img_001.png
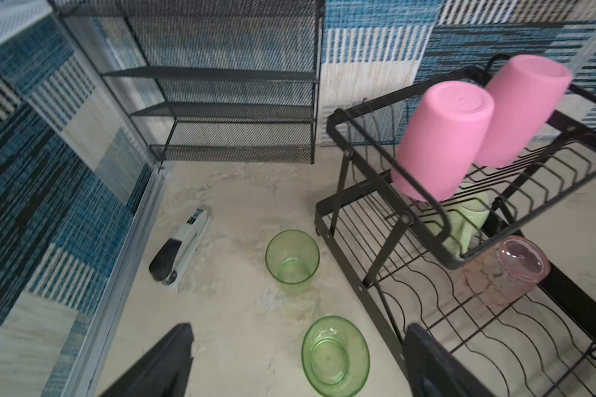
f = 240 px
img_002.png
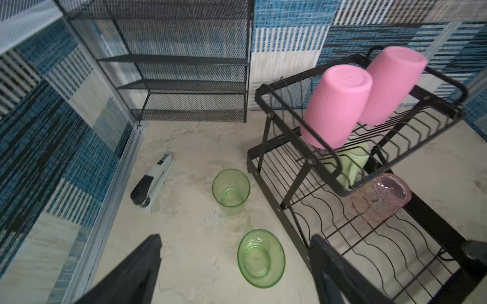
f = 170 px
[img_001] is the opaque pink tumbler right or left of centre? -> right
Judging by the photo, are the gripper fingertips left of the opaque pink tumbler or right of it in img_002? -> left
